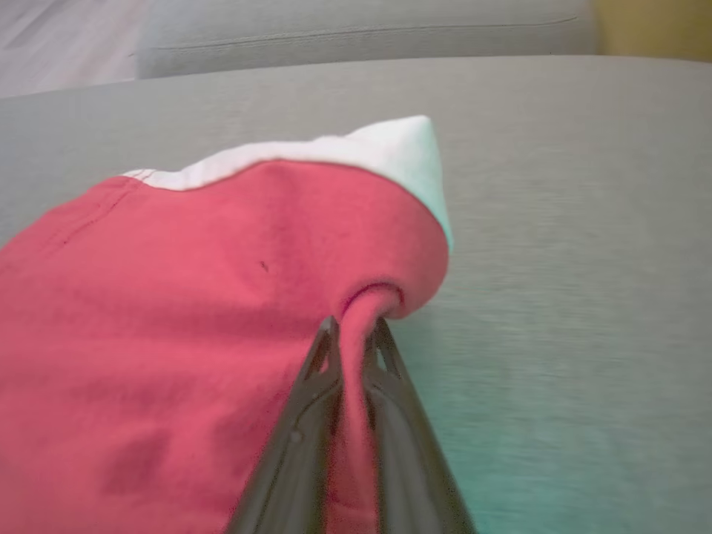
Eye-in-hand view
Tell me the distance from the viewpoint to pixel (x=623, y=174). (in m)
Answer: roughly 0.19 meters
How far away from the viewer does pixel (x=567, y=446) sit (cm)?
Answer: roughly 12 centimeters
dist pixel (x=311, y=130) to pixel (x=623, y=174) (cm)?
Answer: roughly 17 centimeters
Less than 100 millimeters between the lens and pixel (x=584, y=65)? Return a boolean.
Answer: false
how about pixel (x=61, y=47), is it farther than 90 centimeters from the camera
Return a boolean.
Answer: true
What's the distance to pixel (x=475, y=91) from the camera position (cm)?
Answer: roughly 25 centimeters
